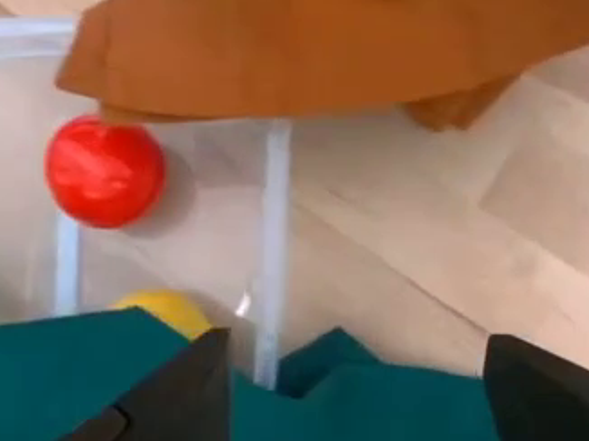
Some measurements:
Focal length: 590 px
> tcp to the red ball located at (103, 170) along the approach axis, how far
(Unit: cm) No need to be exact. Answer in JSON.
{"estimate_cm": 17}
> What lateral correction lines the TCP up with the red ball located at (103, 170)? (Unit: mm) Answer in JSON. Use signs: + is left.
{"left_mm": 103}
